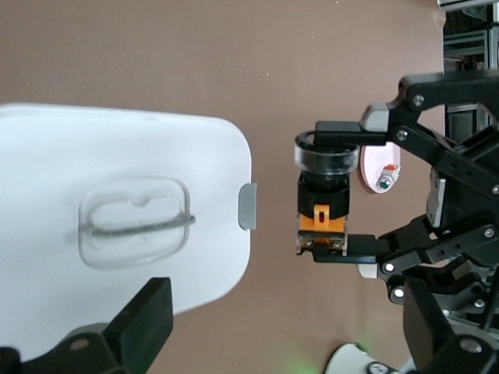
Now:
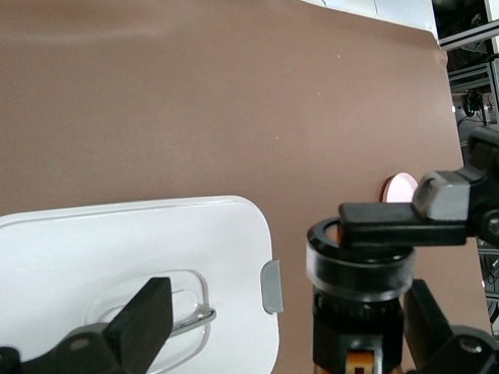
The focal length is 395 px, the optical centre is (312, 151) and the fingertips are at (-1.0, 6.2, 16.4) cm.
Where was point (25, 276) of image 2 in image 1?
[26, 162]
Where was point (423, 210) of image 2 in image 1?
[362, 125]
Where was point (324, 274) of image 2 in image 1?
[305, 161]
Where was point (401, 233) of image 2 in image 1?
[349, 137]
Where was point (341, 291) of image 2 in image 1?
[314, 169]
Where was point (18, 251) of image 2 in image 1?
[20, 138]
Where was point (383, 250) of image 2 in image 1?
[339, 147]
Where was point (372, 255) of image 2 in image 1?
[332, 149]
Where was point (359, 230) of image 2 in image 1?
[325, 135]
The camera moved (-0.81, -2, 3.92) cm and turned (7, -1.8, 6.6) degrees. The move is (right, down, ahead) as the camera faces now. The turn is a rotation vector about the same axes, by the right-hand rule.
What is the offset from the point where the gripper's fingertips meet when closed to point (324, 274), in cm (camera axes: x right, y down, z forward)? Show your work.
Same point in image 1: (305, 161)
Lens distortion: small
Corrected for the turn = (305, 161) rotated by (-7, 1.8, -6.6) degrees = (321, 210)
Shift in y = 210 - 274 = -64 px
Pixels from centre = 210 - 151 = 59 px
Depth = (focal length · move down - pixels from centre · move ahead) / shift = (395 · (-2) - 59 · 3.92) / (-64) = (-790 - 231.28) / (-64) = -1021.28 / (-64) = 16.0 cm
Right of the camera = (x - centre x) · depth / focal length = (324 - 312) · 16.0 / 395 = 0.5 cm
Down from the camera = (y - centre y) · depth / focal length = (274 - 151) · 16.0 / 395 = 5.0 cm
Offset = (right, down, depth) - fingertips = (0.5, 5.0, 16.0) - (-1.0, 6.2, 16.4) = (1.5, -1.2, -0.4) cm
Between the fingers? maybe
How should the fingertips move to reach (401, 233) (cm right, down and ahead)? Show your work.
Same point in image 1: (349, 137)
Lens distortion: small
Corrected for the turn = (349, 137) rotated by (-7, 1.8, -6.6) degrees = (363, 180)
Shift in y = 180 - 233 = -53 px
Pixels from centre = 180 - 151 = 29 px
Depth = (focal length · move down - pixels from centre · move ahead) / shift = (395 · (-2) - 29 · 3.92) / (-53) = (-790 - 113.68) / (-53) = -903.68 / (-53) = 17.1 cm
Right of the camera = (x - centre x) · depth / focal length = (401 - 312) · 17.1 / 395 = 3.9 cm
Down from the camera = (y - centre y) · depth / focal length = (233 - 151) · 17.1 / 395 = 3.5 cm
Offset = (right, down, depth) - fingertips = (3.9, 3.5, 17.1) - (-1.0, 6.2, 16.4) = (4.9, -2.7, 0.7) cm
Between the fingers? no
